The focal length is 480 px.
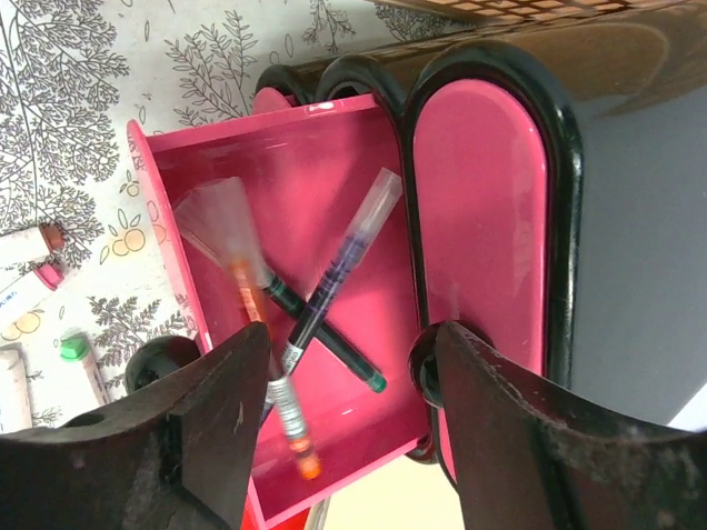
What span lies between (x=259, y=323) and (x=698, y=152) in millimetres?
154

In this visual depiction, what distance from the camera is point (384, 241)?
0.227 m

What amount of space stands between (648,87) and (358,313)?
148 millimetres

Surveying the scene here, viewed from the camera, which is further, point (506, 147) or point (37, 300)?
point (37, 300)

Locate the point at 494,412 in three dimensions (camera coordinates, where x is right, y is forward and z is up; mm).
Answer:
(26, 87, -27)

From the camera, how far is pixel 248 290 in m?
0.192

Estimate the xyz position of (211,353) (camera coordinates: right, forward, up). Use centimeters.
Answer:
(-3.3, 11.1, -2.1)

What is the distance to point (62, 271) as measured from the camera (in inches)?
8.76

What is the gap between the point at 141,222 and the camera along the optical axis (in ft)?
0.779

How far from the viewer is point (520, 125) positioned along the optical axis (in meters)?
0.122

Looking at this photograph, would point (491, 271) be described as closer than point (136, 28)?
Yes

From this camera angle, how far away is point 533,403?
0.081m

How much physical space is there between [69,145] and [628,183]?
0.219 meters

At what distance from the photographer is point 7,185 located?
20.2cm

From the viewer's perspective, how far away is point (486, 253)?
5.69 inches

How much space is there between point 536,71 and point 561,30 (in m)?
0.029

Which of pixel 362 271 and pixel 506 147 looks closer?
pixel 506 147

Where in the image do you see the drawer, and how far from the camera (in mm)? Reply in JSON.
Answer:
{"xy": [324, 143], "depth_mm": 194}
